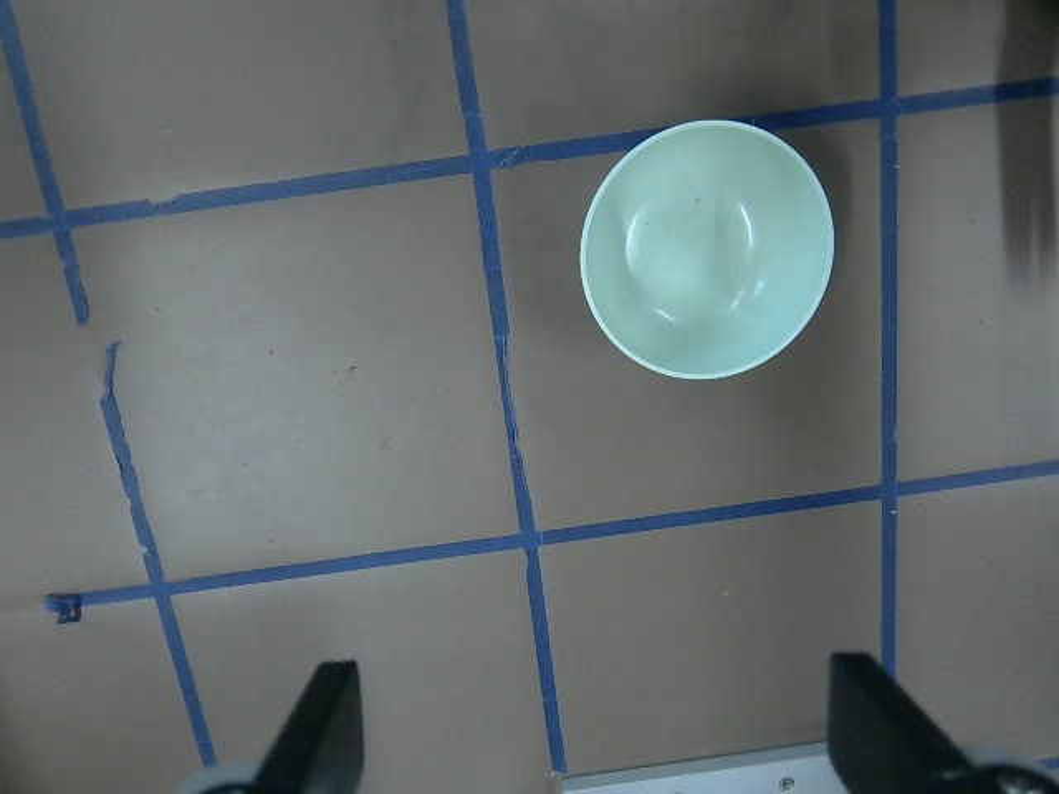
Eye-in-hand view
### What is the depth value of the green bowl?
46.0cm

### Let's figure out how wide the green bowl is.
13.5cm

